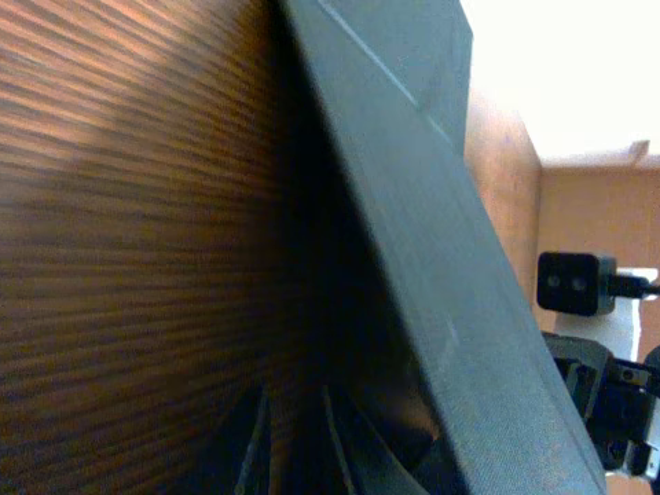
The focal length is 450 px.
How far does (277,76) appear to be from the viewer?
10.9 centimetres

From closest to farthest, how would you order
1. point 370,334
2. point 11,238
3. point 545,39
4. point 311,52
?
point 11,238 < point 311,52 < point 370,334 < point 545,39

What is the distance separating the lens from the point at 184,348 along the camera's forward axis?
0.088 metres

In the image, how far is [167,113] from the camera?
3.18 inches

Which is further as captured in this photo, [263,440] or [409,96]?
[409,96]

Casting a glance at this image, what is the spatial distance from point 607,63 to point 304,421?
1.473ft

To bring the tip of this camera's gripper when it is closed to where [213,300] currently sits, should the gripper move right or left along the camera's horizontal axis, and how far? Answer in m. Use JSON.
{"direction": "left", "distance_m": 0.018}

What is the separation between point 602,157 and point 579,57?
0.413 m

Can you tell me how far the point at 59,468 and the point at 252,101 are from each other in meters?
0.080

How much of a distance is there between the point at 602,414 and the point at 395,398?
6.60 inches

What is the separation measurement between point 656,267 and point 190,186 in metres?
0.885

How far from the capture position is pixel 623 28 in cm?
34.2

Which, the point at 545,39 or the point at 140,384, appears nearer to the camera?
the point at 140,384

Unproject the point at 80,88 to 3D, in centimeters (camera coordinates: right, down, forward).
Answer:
(-3.8, -2.4, 6.6)

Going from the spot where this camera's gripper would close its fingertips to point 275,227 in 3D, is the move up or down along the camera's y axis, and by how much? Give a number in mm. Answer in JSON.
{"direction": "up", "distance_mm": 39}

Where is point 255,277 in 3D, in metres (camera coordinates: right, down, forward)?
(-0.018, 0.007, 0.106)

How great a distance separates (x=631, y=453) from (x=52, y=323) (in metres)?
0.300

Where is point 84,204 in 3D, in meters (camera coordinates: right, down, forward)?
(-0.039, -0.007, 0.068)

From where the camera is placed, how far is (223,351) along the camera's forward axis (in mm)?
98

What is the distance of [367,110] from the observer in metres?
0.129

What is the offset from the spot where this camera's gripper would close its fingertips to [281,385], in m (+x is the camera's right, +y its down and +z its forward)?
(-0.006, 0.003, 0.023)

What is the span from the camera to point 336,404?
0.077 metres

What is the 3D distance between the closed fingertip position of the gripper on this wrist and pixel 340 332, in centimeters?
5.3

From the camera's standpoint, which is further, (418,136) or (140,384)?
(418,136)

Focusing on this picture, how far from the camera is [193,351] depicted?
0.295 ft

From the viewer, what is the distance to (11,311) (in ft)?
0.195

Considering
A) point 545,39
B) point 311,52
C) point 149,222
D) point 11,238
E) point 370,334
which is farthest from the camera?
point 545,39
